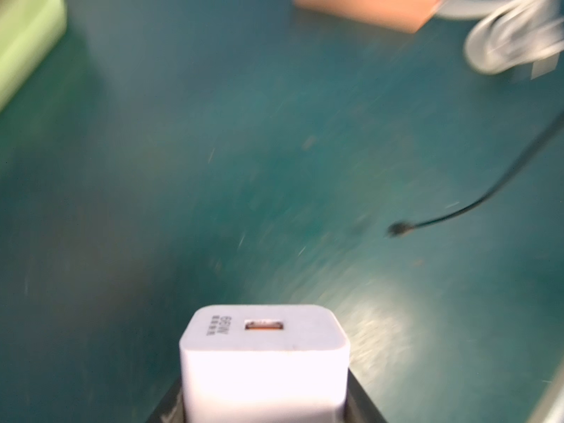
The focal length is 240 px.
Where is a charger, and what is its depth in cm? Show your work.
Pixel: (263, 359)
Endpoints: (181, 363), (348, 363)
Size in the image = 348 - 181 = 167 px
True size ≈ 4.5 cm
Depth = focal length * true size / size in the image = 240 * 4.5 / 167 = 6.5 cm
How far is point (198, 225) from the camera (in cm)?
19.7
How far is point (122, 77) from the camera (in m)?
0.223
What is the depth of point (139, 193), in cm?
19.8
